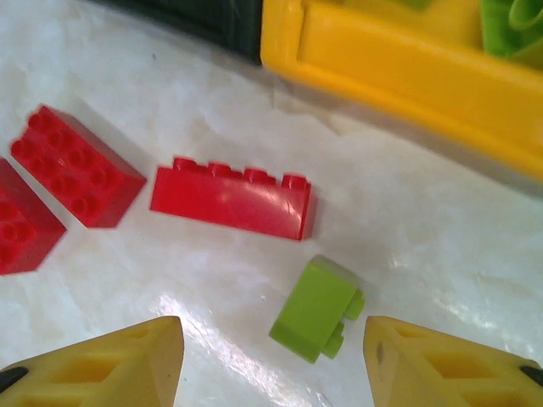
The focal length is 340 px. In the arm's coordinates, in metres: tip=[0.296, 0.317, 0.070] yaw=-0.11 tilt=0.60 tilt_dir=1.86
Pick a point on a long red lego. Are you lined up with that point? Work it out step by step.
Long red lego: at (70, 161)
Going straight down, the gripper lands at: (292, 312)
Gap right in the picture ≈ -0.108 m
Gap up in the picture ≈ 0.064 m
Picture right, in the arm's axes = (cos(yaw), sin(yaw)) = (cos(-0.11), sin(-0.11)) = (0.994, -0.110)
Picture up, in the arm's axes = (-sin(yaw), cos(yaw)) = (0.110, 0.994)
Move = gap right × picture right + gap up × picture up = -0.108 × (0.994, -0.110) + 0.064 × (0.110, 0.994) = (-0.100, 0.075) m
Goal = tip + move = (0.296, 0.317) + (-0.100, 0.075) = (0.196, 0.392) m
Distance to move = √((-0.100)² + 0.075²) = 0.125 m
Lined up (within 0.02 m)? 0.125 ≥ 0.02, so no
